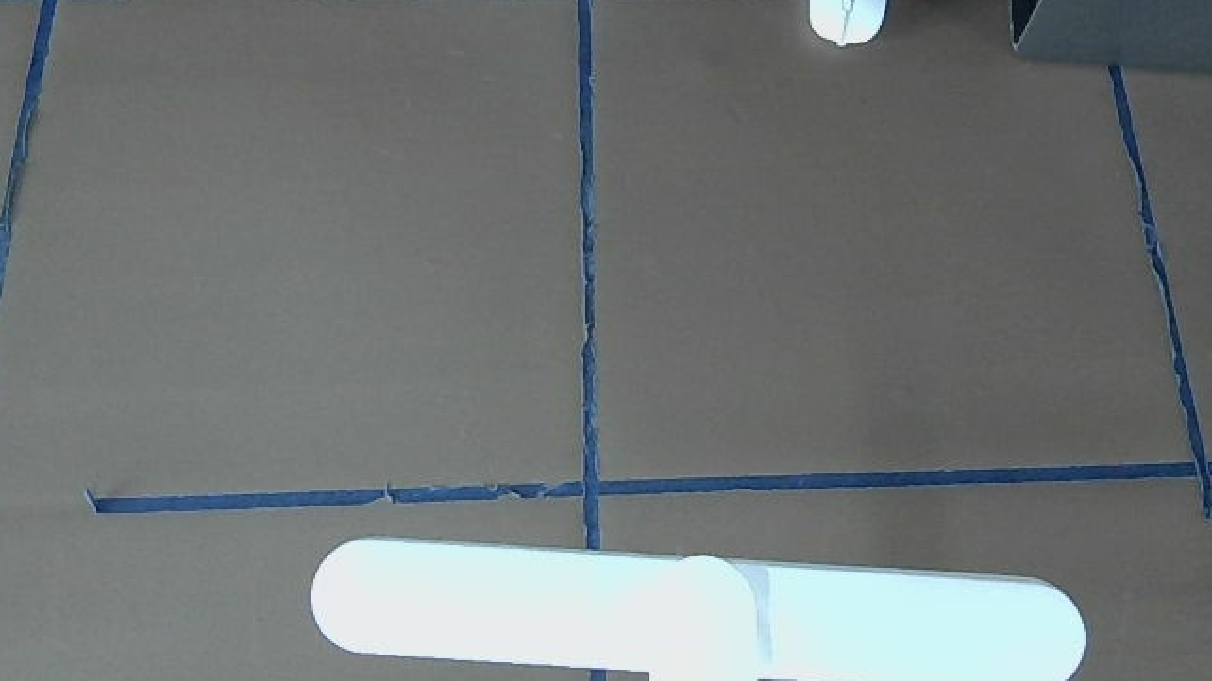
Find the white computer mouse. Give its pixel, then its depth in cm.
(848, 2), 97.3 cm
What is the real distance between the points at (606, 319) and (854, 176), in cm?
21.1
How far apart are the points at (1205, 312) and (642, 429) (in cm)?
40.3
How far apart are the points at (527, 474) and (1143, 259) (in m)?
0.457
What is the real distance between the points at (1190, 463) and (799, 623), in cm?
49.4
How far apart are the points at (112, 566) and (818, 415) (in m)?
0.455
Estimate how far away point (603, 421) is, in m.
0.852
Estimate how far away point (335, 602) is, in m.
0.461
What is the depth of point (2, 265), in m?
0.882
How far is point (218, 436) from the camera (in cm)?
84.1
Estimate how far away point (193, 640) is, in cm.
78.5
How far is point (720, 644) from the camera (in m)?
0.460
